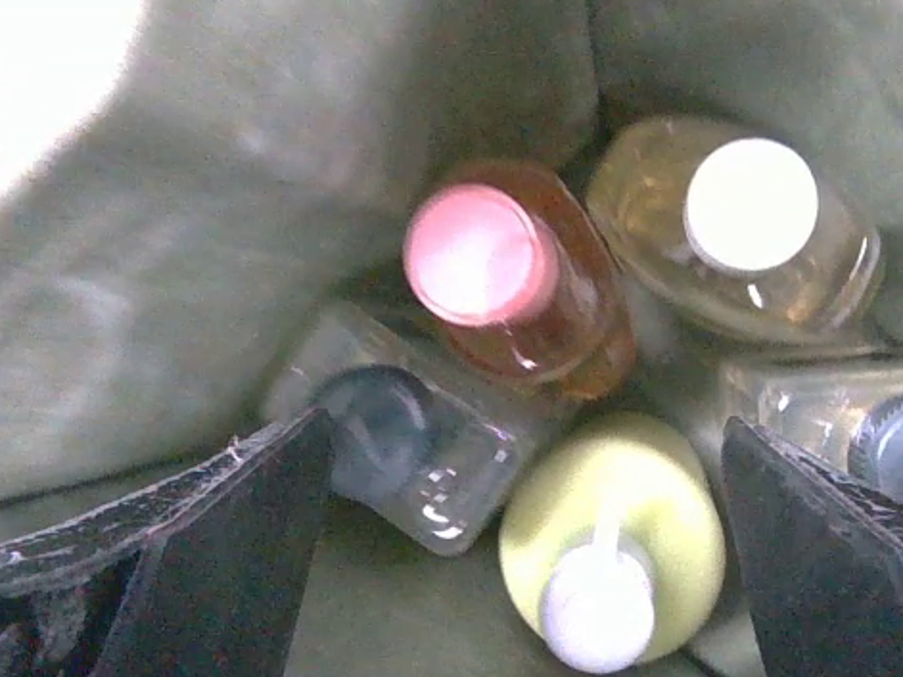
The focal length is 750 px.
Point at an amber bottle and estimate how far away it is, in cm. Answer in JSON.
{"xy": [746, 225], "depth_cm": 17.8}
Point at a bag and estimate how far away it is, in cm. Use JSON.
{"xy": [365, 45], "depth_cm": 12.6}
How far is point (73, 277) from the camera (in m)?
0.113
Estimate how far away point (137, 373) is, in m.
0.152
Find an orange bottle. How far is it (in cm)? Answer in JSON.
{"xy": [518, 282], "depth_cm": 16.4}
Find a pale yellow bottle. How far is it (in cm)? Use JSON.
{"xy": [641, 514], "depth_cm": 23.7}
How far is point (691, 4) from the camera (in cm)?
20.9
